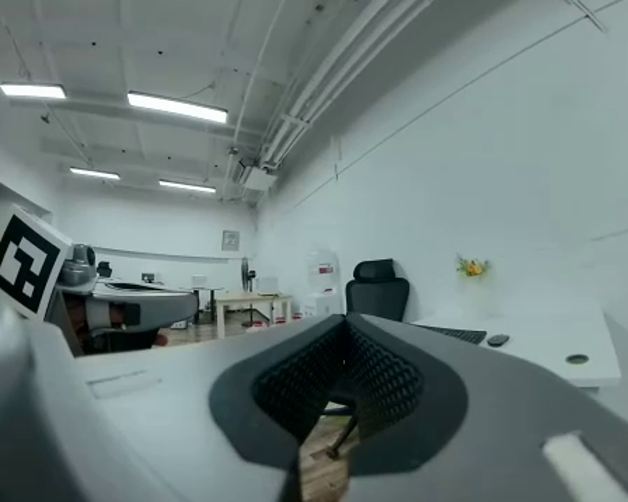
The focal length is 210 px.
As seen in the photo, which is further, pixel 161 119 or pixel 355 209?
pixel 161 119

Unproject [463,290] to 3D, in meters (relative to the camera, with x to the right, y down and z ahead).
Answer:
(0.829, 0.257, 1.026)

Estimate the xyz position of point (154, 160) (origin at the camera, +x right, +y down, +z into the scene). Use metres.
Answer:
(-3.553, -1.798, 3.897)

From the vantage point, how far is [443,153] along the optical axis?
1.08 m

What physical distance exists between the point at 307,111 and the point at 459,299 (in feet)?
7.22

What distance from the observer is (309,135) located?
9.772ft

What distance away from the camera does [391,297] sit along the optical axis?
4.626 feet

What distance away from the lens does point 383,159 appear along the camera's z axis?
1581mm

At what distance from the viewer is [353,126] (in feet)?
6.42

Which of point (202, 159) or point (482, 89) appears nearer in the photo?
point (482, 89)

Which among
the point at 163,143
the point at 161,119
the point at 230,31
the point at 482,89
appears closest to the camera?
the point at 482,89

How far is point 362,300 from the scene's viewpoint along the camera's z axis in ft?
5.21

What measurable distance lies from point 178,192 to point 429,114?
6024 mm

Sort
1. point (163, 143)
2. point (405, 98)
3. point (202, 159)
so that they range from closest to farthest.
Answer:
point (405, 98) → point (163, 143) → point (202, 159)

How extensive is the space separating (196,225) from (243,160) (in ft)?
9.29

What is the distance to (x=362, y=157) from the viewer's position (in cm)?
183.3

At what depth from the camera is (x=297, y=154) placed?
335.6 cm

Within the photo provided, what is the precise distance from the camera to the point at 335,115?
2.29 m

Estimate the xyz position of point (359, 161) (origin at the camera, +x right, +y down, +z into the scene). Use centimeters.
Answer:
(42.7, -85.2, 187.0)

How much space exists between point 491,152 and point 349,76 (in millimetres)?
1350

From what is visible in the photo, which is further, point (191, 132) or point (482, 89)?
point (191, 132)

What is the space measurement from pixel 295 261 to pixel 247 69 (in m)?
2.73

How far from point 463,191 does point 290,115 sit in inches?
74.18
